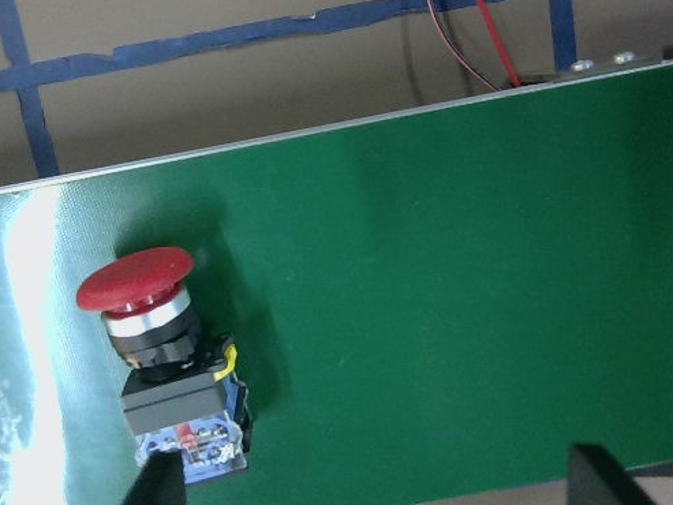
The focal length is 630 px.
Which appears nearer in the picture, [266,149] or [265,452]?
[266,149]

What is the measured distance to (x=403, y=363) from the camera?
0.783 feet

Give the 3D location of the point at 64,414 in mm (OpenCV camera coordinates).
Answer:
(-102, 61, 240)

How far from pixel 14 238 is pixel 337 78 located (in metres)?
0.146

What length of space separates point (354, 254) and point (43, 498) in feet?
0.504

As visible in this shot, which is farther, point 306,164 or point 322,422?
point 322,422

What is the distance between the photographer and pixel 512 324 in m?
0.236

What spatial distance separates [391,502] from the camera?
250mm

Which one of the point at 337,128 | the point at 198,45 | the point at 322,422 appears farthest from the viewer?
the point at 198,45

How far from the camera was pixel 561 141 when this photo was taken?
22.0 cm

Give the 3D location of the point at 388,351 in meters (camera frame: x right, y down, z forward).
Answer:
(0.019, 0.037, 0.237)

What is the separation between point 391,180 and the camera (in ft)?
0.727

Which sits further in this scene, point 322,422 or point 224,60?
point 224,60

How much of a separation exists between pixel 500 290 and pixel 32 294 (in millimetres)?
170

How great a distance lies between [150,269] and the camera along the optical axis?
206mm

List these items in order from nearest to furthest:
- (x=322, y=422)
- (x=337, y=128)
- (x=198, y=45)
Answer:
1. (x=337, y=128)
2. (x=322, y=422)
3. (x=198, y=45)

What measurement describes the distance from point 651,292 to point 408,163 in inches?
4.01

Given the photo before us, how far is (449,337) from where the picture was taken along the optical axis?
0.777 feet

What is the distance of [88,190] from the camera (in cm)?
21.9

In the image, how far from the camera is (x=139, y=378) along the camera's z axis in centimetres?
20.9

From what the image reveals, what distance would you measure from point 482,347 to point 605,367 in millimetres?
47

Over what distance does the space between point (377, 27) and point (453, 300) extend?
124 mm

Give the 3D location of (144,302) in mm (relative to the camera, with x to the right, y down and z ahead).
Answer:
(-62, 16, 204)
